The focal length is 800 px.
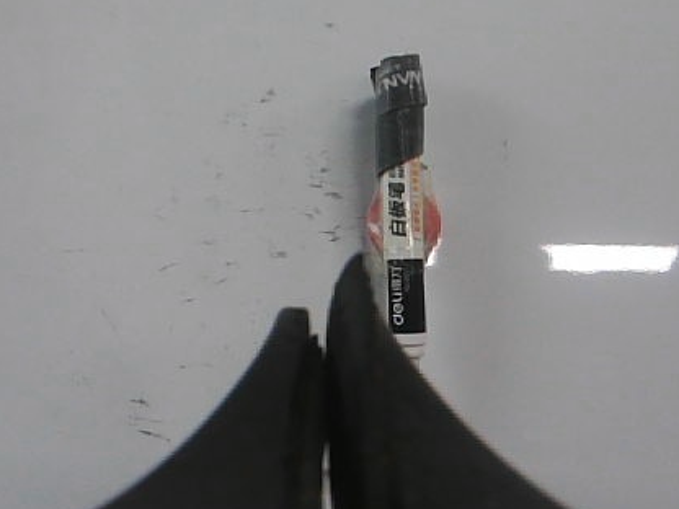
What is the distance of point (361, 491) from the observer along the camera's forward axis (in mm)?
74

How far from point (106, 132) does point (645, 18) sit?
0.771 feet

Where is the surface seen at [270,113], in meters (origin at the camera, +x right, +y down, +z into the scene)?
(-0.030, -0.060, 0.340)

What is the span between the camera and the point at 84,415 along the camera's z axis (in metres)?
0.34

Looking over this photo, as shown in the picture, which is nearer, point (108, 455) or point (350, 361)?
point (350, 361)

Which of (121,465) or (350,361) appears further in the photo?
(121,465)

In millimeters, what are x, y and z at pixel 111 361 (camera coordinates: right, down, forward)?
(-94, 44, 337)

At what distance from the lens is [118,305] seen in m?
0.34

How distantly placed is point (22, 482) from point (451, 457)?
0.30m

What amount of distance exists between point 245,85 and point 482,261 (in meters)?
0.12

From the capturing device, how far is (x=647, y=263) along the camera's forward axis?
0.34 m

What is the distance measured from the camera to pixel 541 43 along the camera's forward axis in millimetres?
340

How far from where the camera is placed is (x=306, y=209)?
339mm

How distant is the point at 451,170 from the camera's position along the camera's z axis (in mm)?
339

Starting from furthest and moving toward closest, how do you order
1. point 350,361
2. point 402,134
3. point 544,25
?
point 544,25 → point 402,134 → point 350,361

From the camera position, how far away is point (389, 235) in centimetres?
31.1

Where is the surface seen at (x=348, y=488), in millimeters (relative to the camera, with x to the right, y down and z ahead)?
(1, 25, 90)

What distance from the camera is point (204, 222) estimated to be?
338 mm

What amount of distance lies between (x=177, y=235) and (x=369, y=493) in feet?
0.92

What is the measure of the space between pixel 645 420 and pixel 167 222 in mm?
210

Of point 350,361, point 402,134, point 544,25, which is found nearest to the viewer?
point 350,361

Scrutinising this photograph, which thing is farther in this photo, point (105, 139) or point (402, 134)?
point (105, 139)

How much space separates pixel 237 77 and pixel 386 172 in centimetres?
8.1
